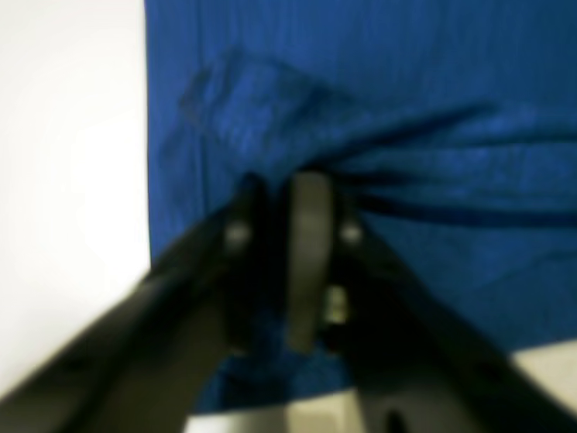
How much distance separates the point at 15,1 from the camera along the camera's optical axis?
15.8 cm

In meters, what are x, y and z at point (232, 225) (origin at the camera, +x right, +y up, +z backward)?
(-0.013, -0.002, -0.099)

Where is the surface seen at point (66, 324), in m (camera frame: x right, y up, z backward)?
(-0.072, -0.035, -0.136)

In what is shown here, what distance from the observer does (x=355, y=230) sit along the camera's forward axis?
0.096m

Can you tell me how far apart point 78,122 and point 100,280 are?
0.056 metres

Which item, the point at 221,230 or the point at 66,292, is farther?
the point at 66,292

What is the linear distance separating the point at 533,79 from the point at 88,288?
17.0 cm

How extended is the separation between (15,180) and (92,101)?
3.8 cm

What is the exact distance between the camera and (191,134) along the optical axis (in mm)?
144

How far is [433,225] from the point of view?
136 mm

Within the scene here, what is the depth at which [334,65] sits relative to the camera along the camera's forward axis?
14.9cm

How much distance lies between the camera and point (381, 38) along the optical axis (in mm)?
150

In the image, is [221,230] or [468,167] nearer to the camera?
[221,230]

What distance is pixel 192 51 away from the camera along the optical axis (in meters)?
0.150

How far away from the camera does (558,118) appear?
146 mm

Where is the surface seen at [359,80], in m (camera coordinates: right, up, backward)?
(0.025, 0.047, -0.147)

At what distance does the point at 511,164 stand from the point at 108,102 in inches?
5.54

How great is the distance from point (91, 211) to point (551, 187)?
15.7 centimetres

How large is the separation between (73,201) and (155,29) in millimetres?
67

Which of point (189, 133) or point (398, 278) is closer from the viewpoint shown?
point (398, 278)

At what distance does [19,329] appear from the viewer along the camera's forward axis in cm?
13.5
